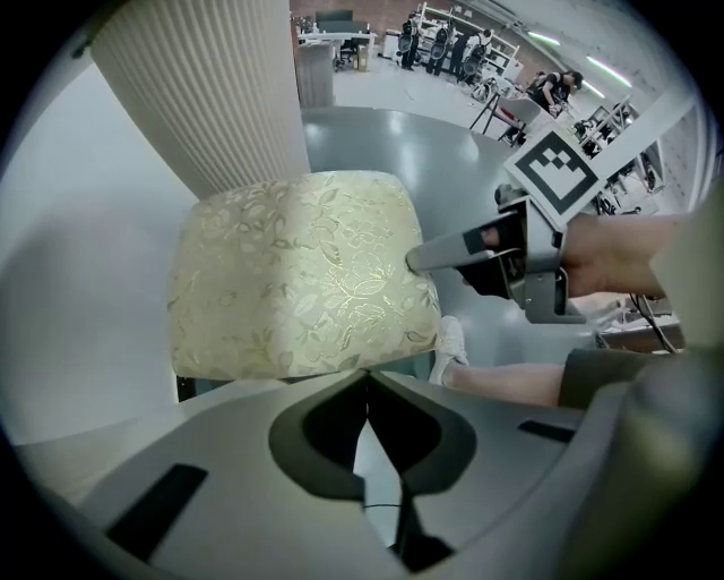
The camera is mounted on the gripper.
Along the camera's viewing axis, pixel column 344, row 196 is 17.7cm out.
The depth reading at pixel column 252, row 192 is 16.1cm.
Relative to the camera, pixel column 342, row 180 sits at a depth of 18.0cm.
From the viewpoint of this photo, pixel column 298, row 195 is 16.8cm away.
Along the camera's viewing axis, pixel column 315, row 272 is 15.7cm out.
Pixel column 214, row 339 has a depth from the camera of 13.7cm.
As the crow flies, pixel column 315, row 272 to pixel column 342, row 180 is 11.6cm.
